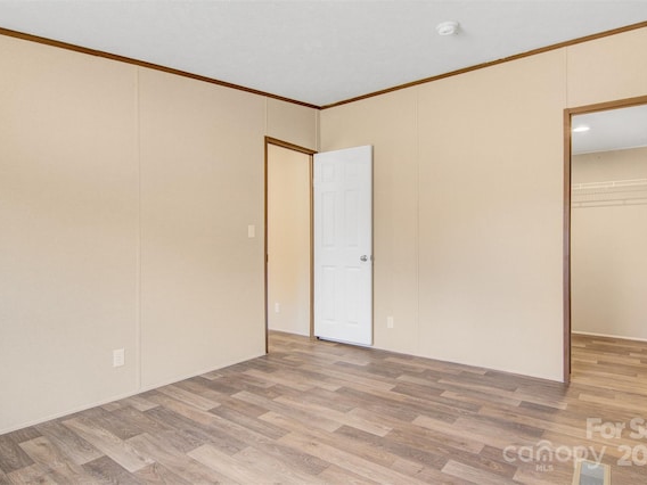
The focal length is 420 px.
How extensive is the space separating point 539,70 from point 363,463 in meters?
3.16

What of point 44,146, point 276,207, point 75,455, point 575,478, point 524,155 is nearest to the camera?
point 575,478

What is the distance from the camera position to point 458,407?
286 cm

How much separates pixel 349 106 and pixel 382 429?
10.8ft

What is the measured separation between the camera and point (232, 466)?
2.21m

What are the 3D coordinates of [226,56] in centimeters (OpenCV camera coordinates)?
(-76, -147, 337)

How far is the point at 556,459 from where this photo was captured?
215 centimetres

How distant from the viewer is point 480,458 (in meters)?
2.19

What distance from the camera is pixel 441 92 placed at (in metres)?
3.87

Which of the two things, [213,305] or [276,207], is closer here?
[213,305]

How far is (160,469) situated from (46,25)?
2767 millimetres

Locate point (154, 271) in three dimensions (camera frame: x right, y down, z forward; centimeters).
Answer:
(-134, 23, 342)

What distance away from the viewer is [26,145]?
2.82 m

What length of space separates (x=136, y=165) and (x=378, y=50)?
6.83 ft

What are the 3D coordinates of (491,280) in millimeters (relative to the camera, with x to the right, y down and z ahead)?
(1453, 329, 3605)

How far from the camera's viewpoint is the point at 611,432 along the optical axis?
244cm

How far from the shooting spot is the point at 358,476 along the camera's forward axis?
207cm

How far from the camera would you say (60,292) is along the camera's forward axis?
294 cm

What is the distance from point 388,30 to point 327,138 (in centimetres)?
191

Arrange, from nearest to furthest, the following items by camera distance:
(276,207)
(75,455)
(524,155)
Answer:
(75,455) → (524,155) → (276,207)

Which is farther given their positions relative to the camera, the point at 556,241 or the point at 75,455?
the point at 556,241

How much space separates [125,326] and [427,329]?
259 cm

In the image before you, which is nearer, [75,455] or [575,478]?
[575,478]
